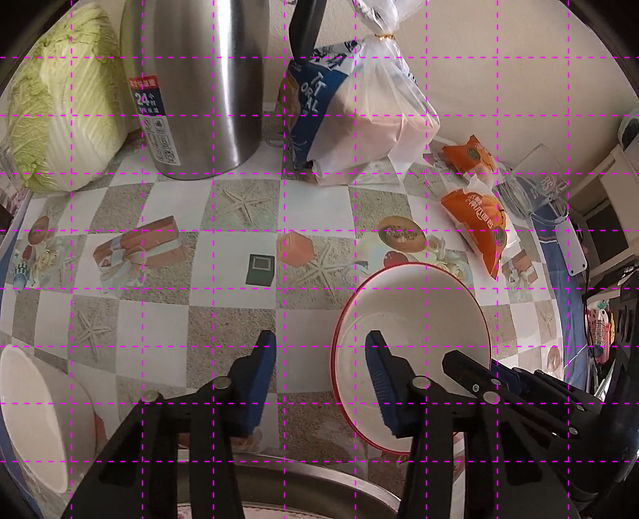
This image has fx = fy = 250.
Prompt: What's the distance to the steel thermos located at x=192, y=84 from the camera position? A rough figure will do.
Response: 12 centimetres

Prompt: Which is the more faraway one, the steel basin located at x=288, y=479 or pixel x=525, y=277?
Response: pixel x=525, y=277

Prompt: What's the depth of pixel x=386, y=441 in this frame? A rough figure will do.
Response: 11 centimetres

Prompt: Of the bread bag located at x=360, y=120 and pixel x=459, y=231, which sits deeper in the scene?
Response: pixel x=459, y=231

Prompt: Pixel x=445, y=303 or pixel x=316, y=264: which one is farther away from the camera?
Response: pixel x=316, y=264

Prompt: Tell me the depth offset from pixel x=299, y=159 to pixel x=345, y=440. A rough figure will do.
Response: -4 centimetres

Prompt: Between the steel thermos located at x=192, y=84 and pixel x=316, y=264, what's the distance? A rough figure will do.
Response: 17 centimetres

